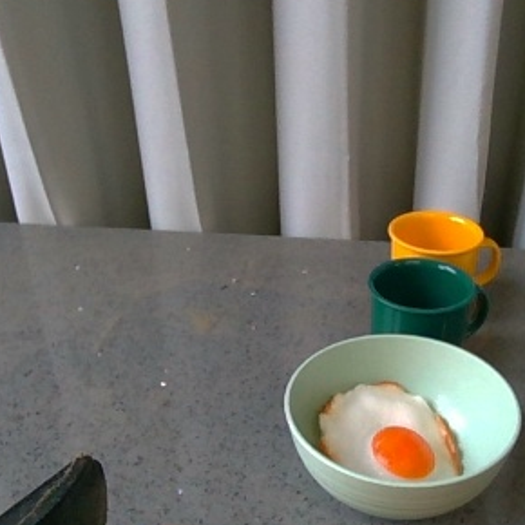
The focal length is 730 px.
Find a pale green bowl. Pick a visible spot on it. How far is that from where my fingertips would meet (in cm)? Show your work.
Where the fingertips would meet: pixel (388, 483), depth ≈ 10.2 cm
Pale green bowl: pixel (460, 384), depth ≈ 44.2 cm
Forward = object depth - fingertip depth = 44.2 - 10.2 = 34.0 cm
Right of the fingertips ≈ 7.4 cm
Down from the fingertips ≈ 1.1 cm
Straight-line distance = √(forward² + right² + down²) = √(34.0² + 7.4² + 1.1²) = 34.8 cm
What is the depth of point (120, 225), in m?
0.754
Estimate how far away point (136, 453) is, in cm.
44.3
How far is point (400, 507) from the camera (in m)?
0.357
